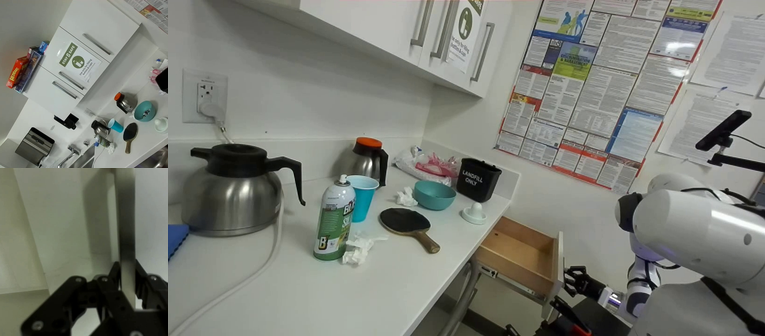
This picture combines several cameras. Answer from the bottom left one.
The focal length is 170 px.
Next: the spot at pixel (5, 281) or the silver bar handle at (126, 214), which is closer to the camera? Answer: the silver bar handle at (126, 214)
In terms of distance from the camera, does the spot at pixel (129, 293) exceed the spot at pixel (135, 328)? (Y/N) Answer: Y
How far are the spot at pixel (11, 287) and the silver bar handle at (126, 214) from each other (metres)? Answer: approx. 0.593 m
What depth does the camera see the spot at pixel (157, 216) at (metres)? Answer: approx. 0.179 m
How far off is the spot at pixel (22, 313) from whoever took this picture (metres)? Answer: approx. 0.574 m
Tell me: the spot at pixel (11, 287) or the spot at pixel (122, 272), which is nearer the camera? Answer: the spot at pixel (122, 272)
